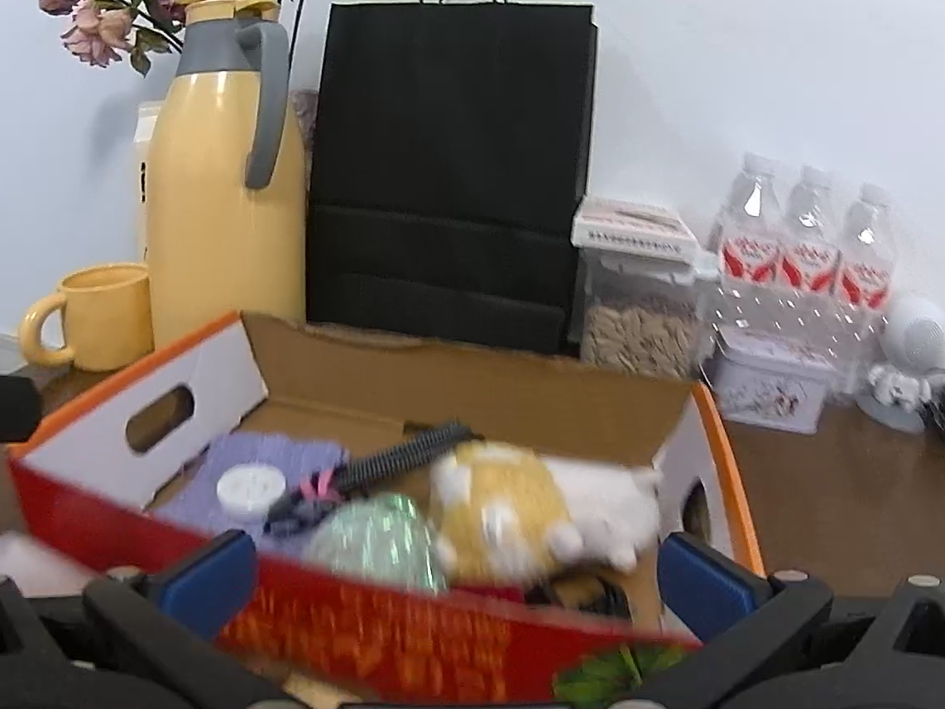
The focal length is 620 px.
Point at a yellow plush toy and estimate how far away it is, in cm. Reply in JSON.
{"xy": [497, 504], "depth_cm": 23.6}
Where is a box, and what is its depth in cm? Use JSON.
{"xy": [769, 381], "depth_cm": 47.8}
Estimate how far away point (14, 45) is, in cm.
70.9
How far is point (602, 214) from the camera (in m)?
0.493
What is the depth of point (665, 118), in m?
0.545
